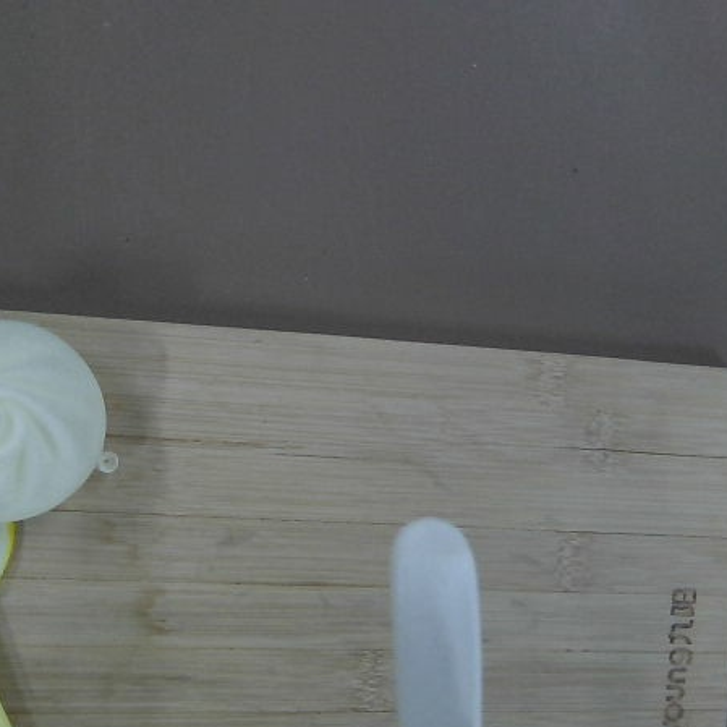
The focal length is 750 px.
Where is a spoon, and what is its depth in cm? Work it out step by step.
Position in the image: (436, 632)
Opposite edges: (394, 649), (482, 646)
Apparent size = sqrt((482 - 394)^2 + (649 - 646)^2) = 88 px
Actual size ≈ 1.7 cm
Depth = focal length * actual size / apparent size = 750 * 1.7 / 88 = 14.5 cm
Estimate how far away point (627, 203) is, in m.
0.288
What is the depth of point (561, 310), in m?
0.286
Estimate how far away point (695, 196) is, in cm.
29.3
